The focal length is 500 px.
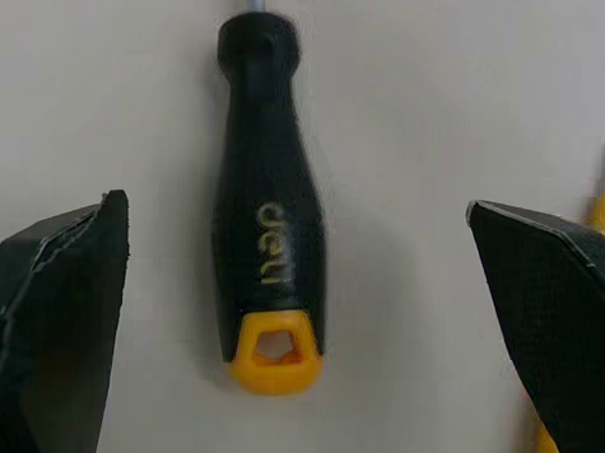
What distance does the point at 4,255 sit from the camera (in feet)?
0.205

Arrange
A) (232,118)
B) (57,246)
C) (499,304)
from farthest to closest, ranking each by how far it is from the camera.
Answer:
(232,118)
(499,304)
(57,246)

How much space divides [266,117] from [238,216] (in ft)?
0.082

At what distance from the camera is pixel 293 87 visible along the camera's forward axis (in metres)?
0.132

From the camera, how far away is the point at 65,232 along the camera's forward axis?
70mm

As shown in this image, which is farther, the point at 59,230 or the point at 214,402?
the point at 214,402

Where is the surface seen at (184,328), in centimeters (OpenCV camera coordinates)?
(-2.8, 2.4, 11.8)

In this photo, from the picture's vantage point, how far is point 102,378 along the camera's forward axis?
79 mm

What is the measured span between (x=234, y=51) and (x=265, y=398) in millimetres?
84

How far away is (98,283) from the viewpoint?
7.9 centimetres

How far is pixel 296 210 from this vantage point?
11.0 cm

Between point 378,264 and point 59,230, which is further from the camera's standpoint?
point 378,264

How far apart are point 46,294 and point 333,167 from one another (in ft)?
0.265

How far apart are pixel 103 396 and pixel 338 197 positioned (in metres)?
0.071

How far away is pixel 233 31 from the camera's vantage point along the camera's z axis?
123 millimetres

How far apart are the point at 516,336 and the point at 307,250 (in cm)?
4.4

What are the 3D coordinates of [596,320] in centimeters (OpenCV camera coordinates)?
(3.7, 1.2, 6.6)

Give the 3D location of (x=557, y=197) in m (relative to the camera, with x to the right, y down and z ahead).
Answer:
(0.066, -0.008, 0.134)

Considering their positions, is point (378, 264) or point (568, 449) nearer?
point (568, 449)

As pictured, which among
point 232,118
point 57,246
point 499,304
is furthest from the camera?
point 232,118

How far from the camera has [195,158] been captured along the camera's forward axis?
126 mm

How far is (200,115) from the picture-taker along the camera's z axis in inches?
5.06

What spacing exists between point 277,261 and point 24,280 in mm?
55
